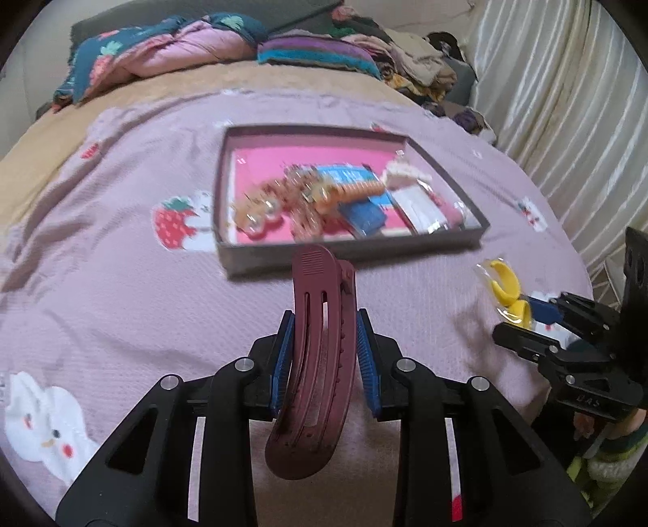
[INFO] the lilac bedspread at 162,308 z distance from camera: 16.4 cm
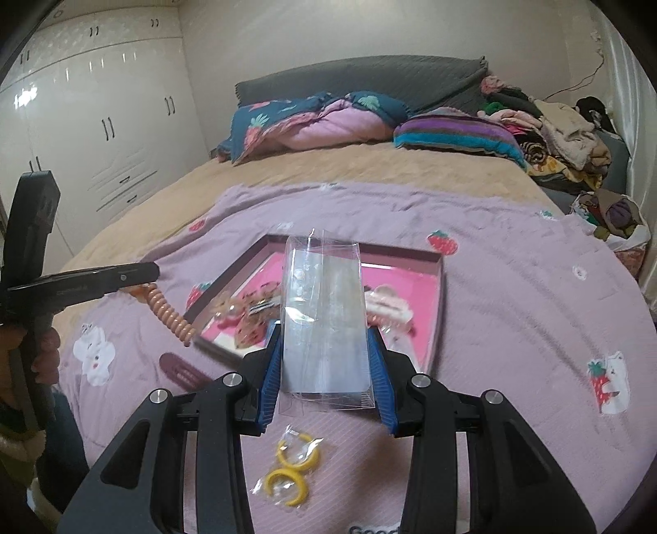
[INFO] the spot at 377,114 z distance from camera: 106.5 cm
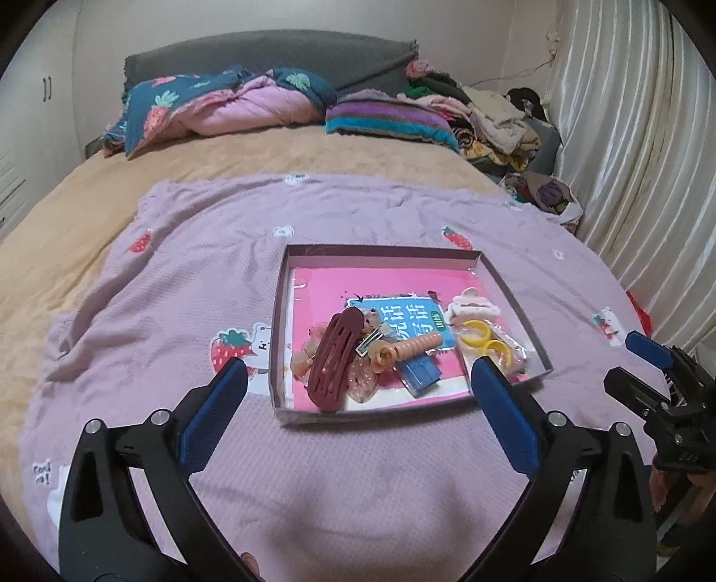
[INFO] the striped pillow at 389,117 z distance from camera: 100.3 cm
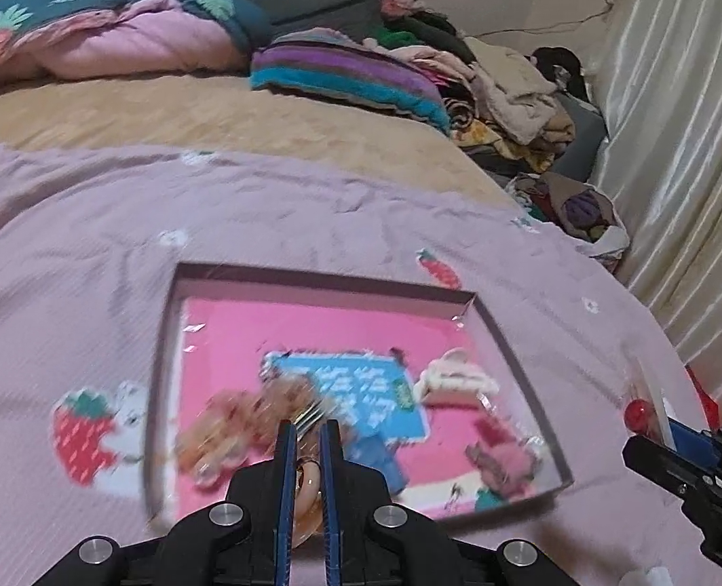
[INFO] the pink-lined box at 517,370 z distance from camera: 36.6 cm
